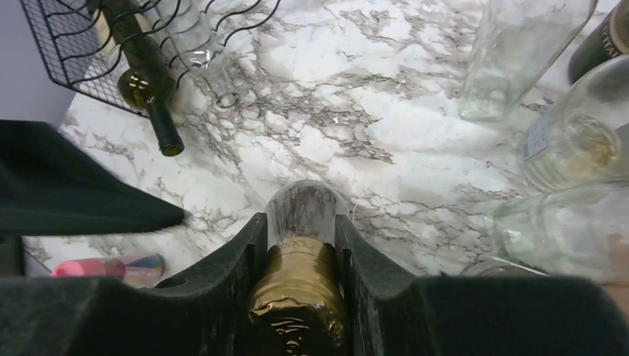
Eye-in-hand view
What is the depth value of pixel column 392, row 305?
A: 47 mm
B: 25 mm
A
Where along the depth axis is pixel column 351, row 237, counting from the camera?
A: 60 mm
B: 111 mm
B
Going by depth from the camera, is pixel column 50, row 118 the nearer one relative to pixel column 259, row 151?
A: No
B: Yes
A
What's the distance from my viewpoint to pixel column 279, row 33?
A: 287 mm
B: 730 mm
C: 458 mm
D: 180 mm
C
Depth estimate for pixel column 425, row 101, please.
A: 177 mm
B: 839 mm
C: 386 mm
C
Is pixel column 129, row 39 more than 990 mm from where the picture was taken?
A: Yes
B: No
B
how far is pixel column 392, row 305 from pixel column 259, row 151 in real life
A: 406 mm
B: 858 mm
A
